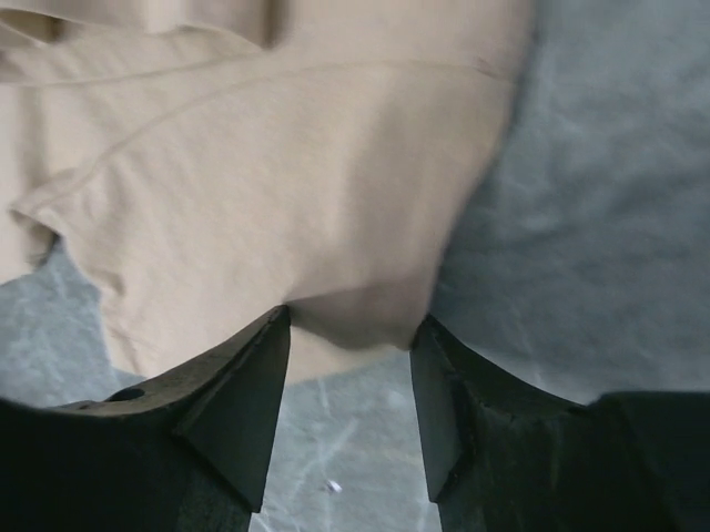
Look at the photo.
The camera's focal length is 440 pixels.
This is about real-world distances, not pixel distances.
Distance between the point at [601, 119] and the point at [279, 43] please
Somewhere around 0.091 m.
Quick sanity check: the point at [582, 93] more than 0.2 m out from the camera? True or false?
False
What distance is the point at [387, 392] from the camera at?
0.173 m, roughly.
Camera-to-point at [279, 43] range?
I'd say 0.129 m.
